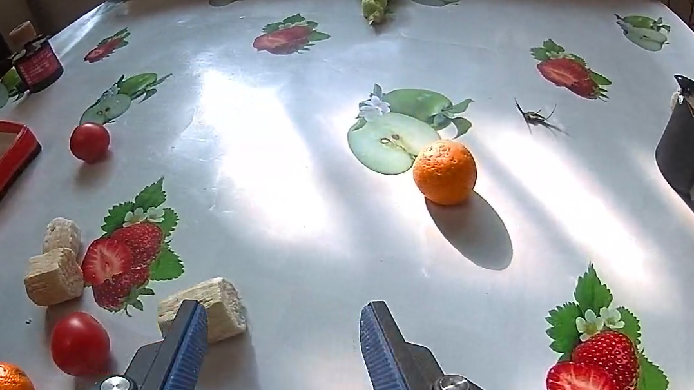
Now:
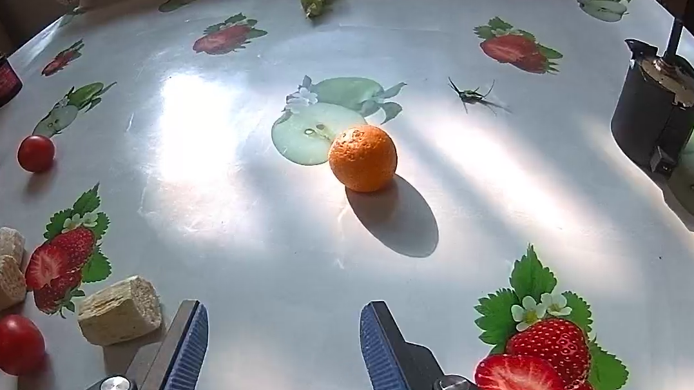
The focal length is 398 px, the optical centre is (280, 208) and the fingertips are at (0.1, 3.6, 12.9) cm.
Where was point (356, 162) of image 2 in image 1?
[443, 176]
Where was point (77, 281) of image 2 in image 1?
[143, 278]
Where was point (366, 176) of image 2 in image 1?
[450, 190]
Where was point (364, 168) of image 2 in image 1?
[449, 182]
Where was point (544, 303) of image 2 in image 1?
[602, 317]
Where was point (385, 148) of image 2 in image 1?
[468, 165]
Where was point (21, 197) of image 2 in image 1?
[72, 186]
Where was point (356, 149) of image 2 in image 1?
[444, 164]
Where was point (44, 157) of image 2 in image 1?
[100, 146]
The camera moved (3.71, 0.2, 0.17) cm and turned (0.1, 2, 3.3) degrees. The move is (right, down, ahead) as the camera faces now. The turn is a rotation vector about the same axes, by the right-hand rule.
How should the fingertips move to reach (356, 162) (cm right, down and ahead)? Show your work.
Same point in image 1: (443, 176)
Lens distortion: too large to triangulate
Depth by eye ≈ 19.0 cm
Right of the camera = (x − centre x) × depth / focal length = (356 − 280) × 19.0 / 398 = 3.6 cm
Down from the camera = (y − centre y) × depth / focal length = (162 − 208) × 19.0 / 398 = -2.2 cm
Offset = (right, down, depth) − fingertips = (3.6, -2.2, 19.0) − (0.1, 3.6, 12.9) = (3.5, -5.8, 6.1) cm
Between the fingers? no
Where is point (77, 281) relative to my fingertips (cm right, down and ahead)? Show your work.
Same point in image 1: (143, 278)
Lens distortion: too large to triangulate
Depth by eye ≈ 21.0 cm
Right of the camera ≈ -12.0 cm
Down from the camera ≈ 4.3 cm
Offset = (right, down, depth) − fingertips = (-12.0, 4.3, 21.0) − (0.1, 3.6, 12.9) = (-12.1, 0.7, 8.1) cm
Between the fingers? no
